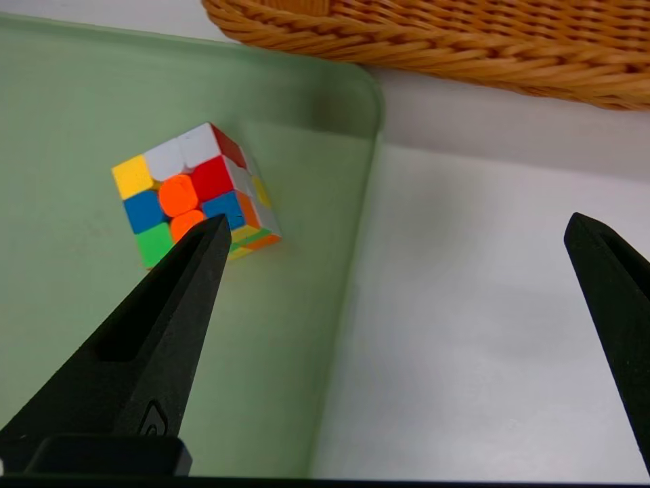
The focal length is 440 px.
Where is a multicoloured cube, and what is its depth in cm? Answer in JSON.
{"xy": [187, 181], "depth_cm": 20.9}
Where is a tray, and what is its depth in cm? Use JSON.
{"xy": [55, 95], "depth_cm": 28.8}
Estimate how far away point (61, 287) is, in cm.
27.4
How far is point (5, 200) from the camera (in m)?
0.28
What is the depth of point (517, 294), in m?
0.24
